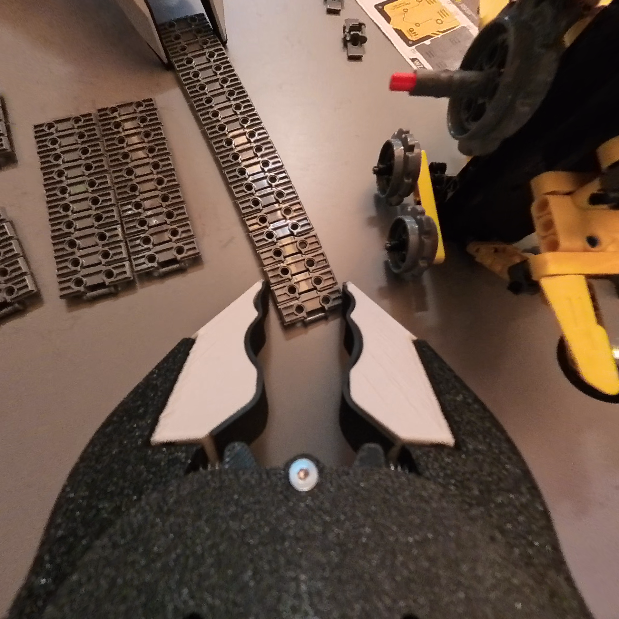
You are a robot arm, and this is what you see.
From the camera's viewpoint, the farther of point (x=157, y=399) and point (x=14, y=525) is point (x=14, y=525).
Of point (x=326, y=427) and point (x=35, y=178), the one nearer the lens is point (x=326, y=427).
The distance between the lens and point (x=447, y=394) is 7.3 centimeters.
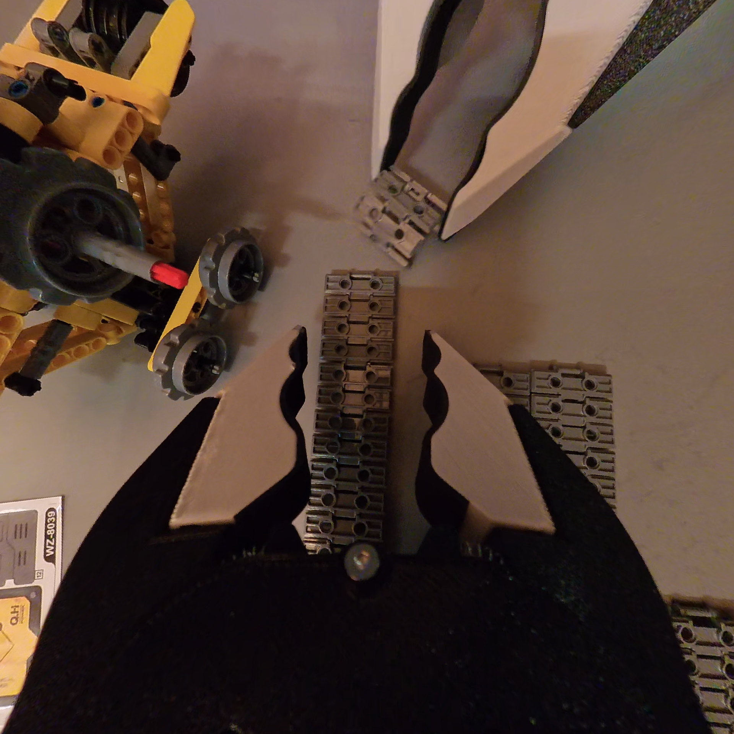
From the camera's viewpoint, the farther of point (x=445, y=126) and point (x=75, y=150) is point (x=445, y=126).
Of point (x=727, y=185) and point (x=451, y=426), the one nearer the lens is point (x=451, y=426).
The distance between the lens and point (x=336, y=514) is 14.7 centimeters.
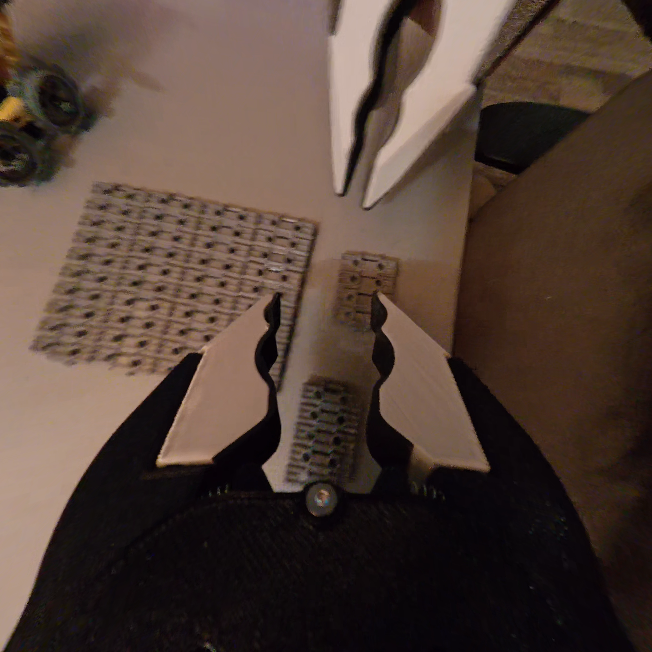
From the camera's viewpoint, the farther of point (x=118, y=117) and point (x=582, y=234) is point (x=118, y=117).
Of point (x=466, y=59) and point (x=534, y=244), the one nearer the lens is point (x=466, y=59).
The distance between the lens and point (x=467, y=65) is 10.7 centimeters.
